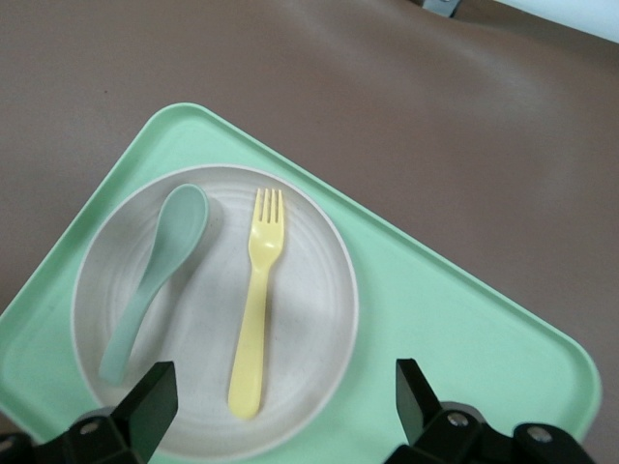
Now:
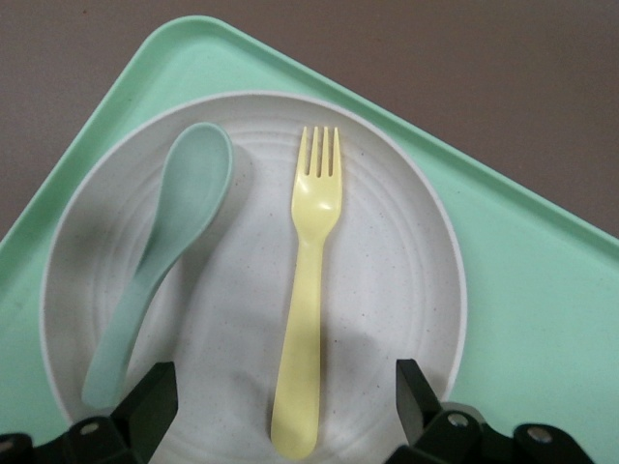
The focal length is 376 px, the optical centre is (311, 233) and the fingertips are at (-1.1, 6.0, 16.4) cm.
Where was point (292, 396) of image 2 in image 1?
[243, 376]
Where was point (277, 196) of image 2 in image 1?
[239, 235]
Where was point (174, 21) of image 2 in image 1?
[171, 106]
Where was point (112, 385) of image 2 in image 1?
[120, 366]
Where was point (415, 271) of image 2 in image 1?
[331, 290]
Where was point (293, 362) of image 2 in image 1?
[245, 353]
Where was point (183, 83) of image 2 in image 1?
[175, 149]
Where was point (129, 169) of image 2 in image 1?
[135, 214]
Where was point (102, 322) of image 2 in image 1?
[113, 321]
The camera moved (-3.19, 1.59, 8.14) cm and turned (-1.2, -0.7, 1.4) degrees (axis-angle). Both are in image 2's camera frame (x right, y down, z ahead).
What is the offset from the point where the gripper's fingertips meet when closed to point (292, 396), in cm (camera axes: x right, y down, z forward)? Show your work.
In image 1: (243, 376)
Lens distortion: small
Corrected for the turn = (243, 376) rotated by (1.2, 0.7, -1.4) degrees = (252, 368)
Disparity in x = 252 − 292 = -40 px
Pixels from centre = 252 − 311 = -59 px
Depth = (focal length × move right − pixels from centre × move ahead) ÷ disparity = (376 × (-3.19) − (-59) × 8.14) ÷ (-40) = (-1199.44 − (-480.26)) ÷ (-40) = -719.18 ÷ (-40) = 18.0 cm
Right of the camera = (x − centre x) × depth ÷ focal length = (292 − 311) × 18.0 ÷ 376 = -0.9 cm
Down from the camera = (y − centre y) × depth ÷ focal length = (396 − 233) × 18.0 ÷ 376 = 7.8 cm
From the fingertips = (right, down, depth) − fingertips = (-0.9, 7.8, 18.0) − (-1.1, 6.0, 16.4) = (0.2, 1.8, 1.6) cm
Between the fingers? no
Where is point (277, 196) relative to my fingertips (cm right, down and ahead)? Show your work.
In image 1: (239, 235)
Lens distortion: small
Corrected for the turn = (239, 235) rotated by (1.2, 0.7, -1.4) degrees = (244, 229)
Disparity in x = 244 − 277 = -33 px
Pixels from centre = 244 − 311 = -67 px
Depth = (focal length × move right − pixels from centre × move ahead) ÷ disparity = (376 × (-3.19) − (-67) × 8.14) ÷ (-33) = (-1199.44 − (-545.38)) ÷ (-33) = -654.06 ÷ (-33) = 19.8 cm
Right of the camera = (x − centre x) × depth ÷ focal length = (277 − 311) × 19.8 ÷ 376 = -1.8 cm
Down from the camera = (y − centre y) × depth ÷ focal length = (196 − 233) × 19.8 ÷ 376 = -1.9 cm
From the fingertips = (right, down, depth) − fingertips = (-1.8, -1.9, 19.8) − (-1.1, 6.0, 16.4) = (-0.7, -7.9, 3.4) cm
Between the fingers? no
